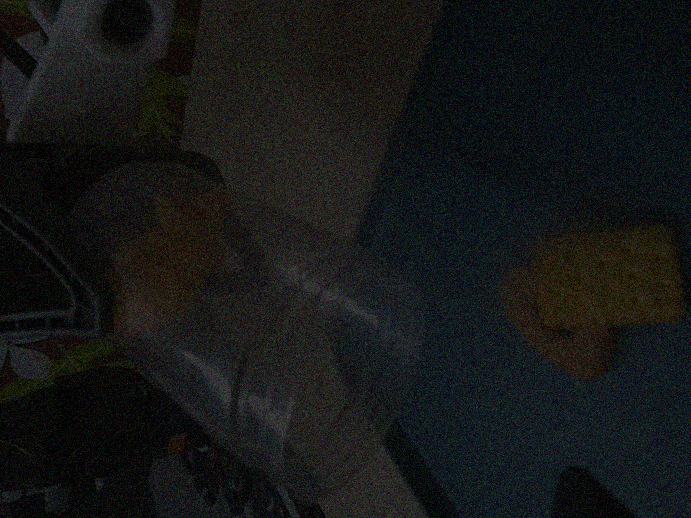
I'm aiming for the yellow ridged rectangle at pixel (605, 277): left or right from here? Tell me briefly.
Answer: Right, I think.
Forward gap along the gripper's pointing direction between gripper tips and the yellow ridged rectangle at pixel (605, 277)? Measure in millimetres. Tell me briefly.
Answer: Something like 87mm.
